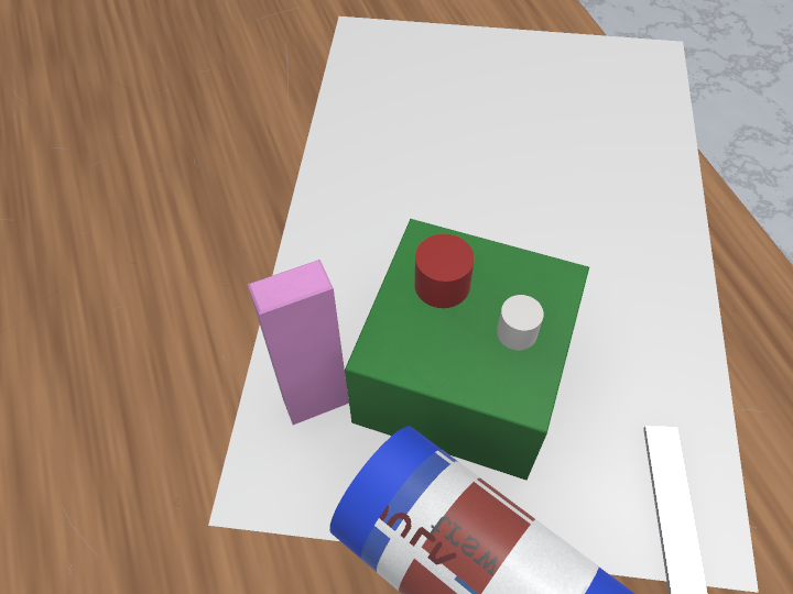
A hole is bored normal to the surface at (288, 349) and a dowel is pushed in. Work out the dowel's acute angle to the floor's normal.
90°
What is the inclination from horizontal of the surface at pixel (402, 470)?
8°
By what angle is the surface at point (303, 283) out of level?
0°
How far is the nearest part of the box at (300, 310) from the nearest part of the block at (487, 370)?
0.004 meters
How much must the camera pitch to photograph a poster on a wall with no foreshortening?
57°
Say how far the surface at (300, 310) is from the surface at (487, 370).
0.075 meters
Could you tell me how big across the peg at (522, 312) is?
0.016 meters
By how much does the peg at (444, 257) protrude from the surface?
0.019 meters
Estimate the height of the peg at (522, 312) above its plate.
0.015 meters
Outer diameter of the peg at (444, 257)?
0.023 meters
